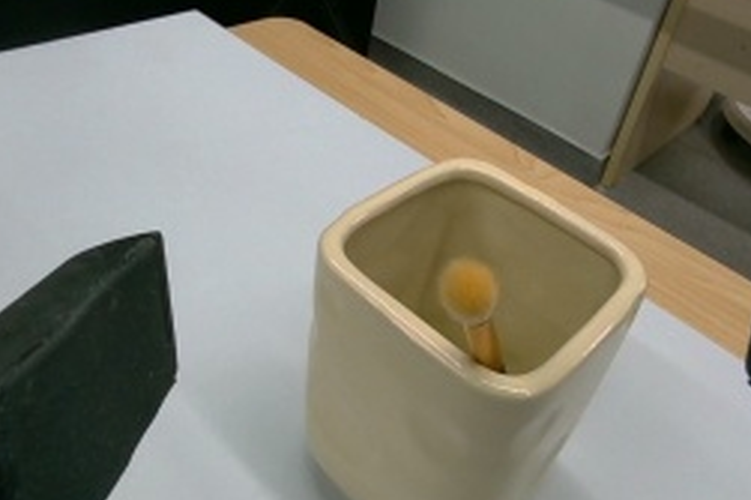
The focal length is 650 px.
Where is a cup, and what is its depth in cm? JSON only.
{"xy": [453, 366], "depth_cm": 15.9}
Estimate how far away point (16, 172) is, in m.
0.354
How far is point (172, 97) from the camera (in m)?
0.434
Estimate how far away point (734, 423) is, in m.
0.290
